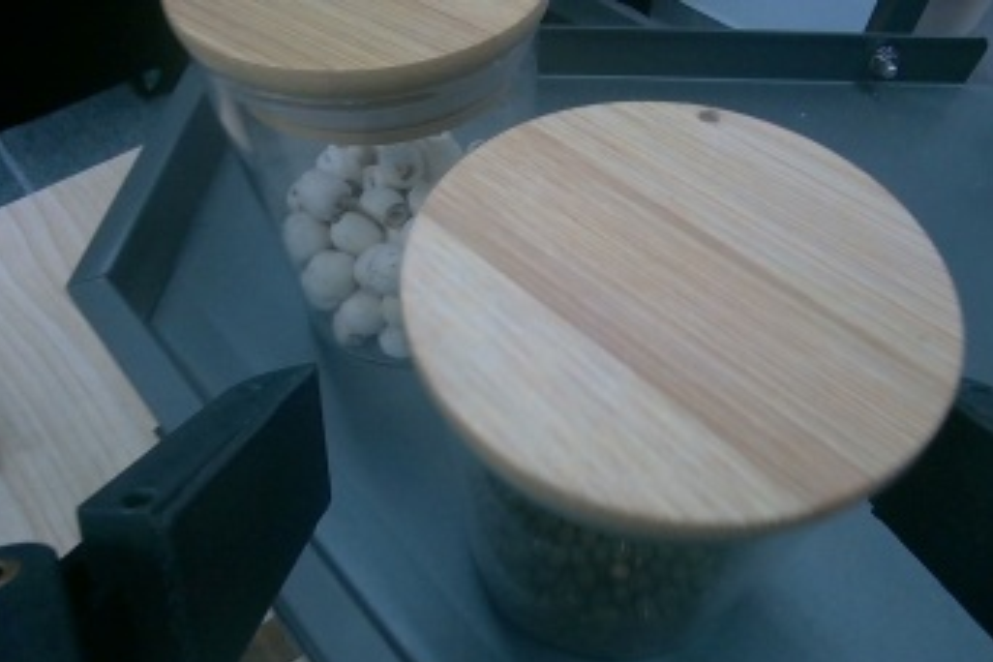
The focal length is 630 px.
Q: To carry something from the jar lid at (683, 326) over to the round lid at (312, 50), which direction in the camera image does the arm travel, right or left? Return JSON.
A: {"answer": "left"}
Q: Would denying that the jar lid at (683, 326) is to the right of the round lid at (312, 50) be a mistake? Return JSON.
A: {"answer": "yes"}
